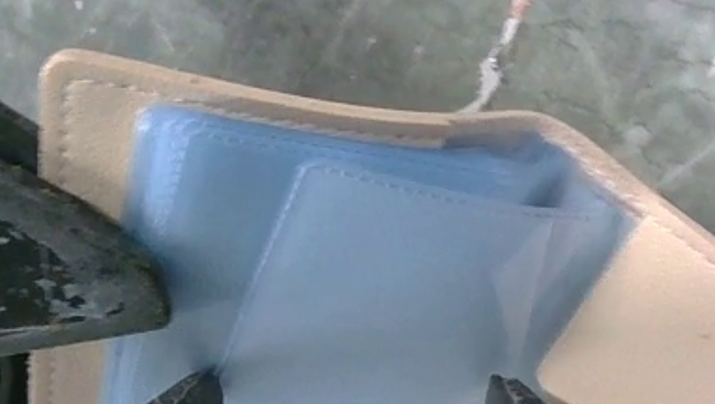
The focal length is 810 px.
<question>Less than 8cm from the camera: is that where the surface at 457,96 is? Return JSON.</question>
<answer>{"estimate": false}</answer>
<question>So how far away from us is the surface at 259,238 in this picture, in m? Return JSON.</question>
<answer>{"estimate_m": 0.127}</answer>
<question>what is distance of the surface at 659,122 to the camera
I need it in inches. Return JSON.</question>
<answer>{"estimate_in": 5.6}</answer>
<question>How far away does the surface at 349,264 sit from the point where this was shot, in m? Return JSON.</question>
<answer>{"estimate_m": 0.131}</answer>
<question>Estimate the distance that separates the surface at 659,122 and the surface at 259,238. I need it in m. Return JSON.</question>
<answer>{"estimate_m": 0.072}</answer>
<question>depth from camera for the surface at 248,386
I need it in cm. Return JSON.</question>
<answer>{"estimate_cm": 14.5}</answer>
